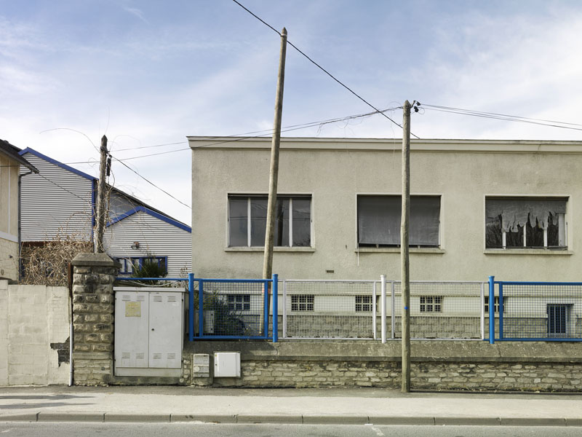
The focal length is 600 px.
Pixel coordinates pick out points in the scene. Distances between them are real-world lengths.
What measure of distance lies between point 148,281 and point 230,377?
320 centimetres

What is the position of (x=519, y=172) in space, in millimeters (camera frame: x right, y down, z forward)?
(6542, -1300, 17297)

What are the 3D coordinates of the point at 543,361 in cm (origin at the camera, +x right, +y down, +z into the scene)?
(498, 282, 1195)

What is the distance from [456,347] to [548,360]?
5.91 feet

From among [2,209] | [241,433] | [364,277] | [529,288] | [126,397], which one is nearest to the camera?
[241,433]

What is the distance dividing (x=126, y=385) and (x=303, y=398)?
139 inches

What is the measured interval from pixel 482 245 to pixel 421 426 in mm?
8999

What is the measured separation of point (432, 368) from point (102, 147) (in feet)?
41.4

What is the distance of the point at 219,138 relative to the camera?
1683cm

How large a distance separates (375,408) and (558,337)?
15.6ft

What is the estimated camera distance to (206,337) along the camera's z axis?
12.2 meters

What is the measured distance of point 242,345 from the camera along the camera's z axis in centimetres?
1199

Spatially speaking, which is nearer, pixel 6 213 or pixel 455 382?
pixel 455 382

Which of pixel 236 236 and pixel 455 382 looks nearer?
pixel 455 382

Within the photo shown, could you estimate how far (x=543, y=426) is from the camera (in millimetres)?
9414

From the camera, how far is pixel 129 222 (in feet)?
91.5

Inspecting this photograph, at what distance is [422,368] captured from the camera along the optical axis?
11.9 meters

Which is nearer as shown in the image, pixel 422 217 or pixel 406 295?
pixel 406 295

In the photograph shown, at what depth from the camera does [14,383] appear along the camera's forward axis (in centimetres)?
1185

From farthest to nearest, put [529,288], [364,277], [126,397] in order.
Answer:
[364,277] → [529,288] → [126,397]

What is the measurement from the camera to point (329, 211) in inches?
672

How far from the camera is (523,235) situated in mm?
17516

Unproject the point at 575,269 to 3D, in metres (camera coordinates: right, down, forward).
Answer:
(8.13, 1.46, 17.27)
